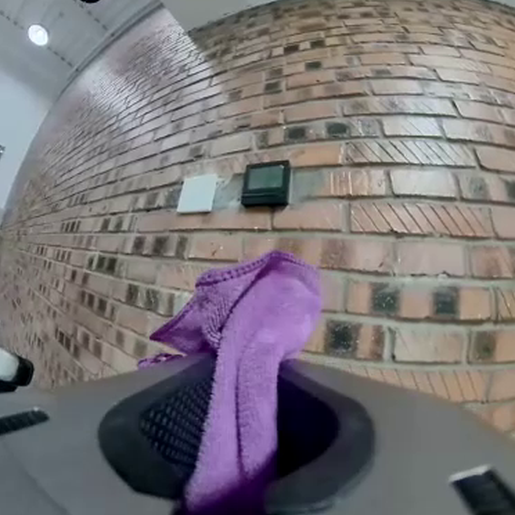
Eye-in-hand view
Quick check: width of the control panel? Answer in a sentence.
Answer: To grasp the control panel, the gripper must open about 8.9 centimetres.
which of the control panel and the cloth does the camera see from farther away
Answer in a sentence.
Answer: Between the control panel and the cloth, the greater distance from the camera belongs to the control panel.
